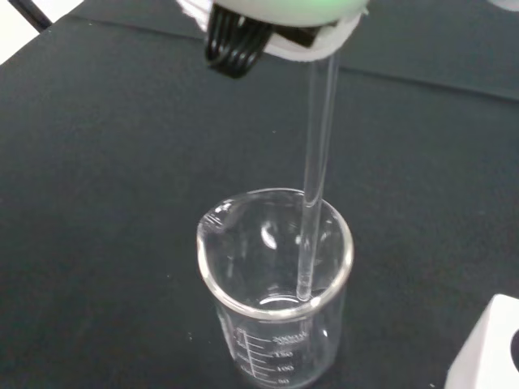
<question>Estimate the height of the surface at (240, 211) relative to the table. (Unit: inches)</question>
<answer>3.5 inches</answer>
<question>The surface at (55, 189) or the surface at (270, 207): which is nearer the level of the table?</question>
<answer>the surface at (55, 189)</answer>
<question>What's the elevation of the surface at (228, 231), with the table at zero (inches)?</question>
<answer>3.3 inches</answer>
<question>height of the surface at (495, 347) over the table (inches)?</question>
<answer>3.3 inches</answer>
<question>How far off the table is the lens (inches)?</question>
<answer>10.9 inches</answer>
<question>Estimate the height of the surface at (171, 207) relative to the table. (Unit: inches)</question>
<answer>0.0 inches</answer>
